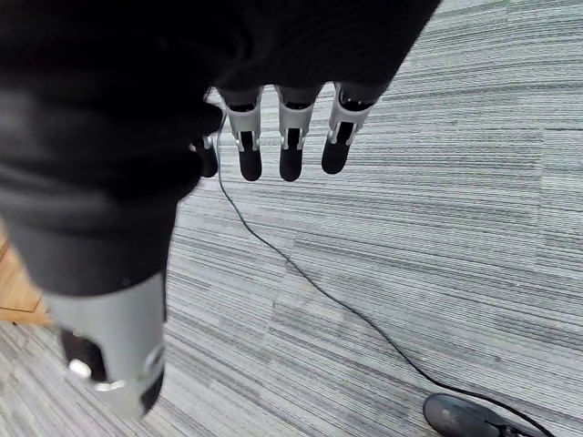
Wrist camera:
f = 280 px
Relative to the camera, the spot at pixel column 426, row 370 sits at a depth of 50 cm.
From the camera's viewpoint, the closer of the spot at pixel column 215, row 254 and the spot at pixel column 565, row 334 is the spot at pixel column 565, row 334.
In the comparison between the spot at pixel column 446, row 299 and the spot at pixel column 217, row 314, the closer to the camera is the spot at pixel column 446, row 299.
The spot at pixel column 370, row 142 is at a depth of 69 cm.
The spot at pixel column 120, row 352 appears at a camera distance of 7 cm.
A string stretched from the spot at pixel column 370, row 142 to the spot at pixel column 565, row 334 would measure 51 cm.
The segment joining the spot at pixel column 446, row 299 and the spot at pixel column 215, row 254 has a length of 56 cm.
